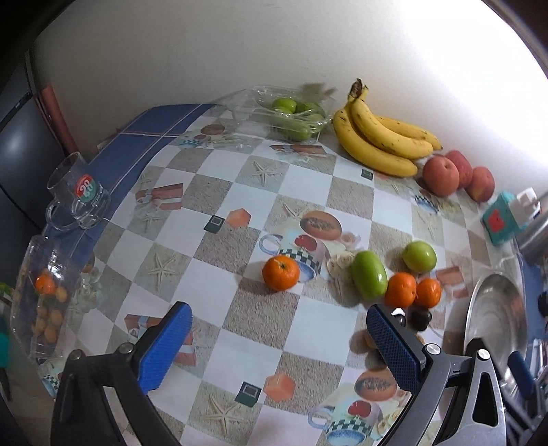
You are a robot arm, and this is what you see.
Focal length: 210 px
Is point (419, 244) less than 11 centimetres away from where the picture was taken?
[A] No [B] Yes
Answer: A
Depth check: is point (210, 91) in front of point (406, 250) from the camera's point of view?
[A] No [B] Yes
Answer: A
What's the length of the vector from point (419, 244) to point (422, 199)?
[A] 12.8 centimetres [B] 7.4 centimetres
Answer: A
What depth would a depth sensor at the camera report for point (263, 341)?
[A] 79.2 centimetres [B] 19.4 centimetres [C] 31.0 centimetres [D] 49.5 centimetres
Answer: B
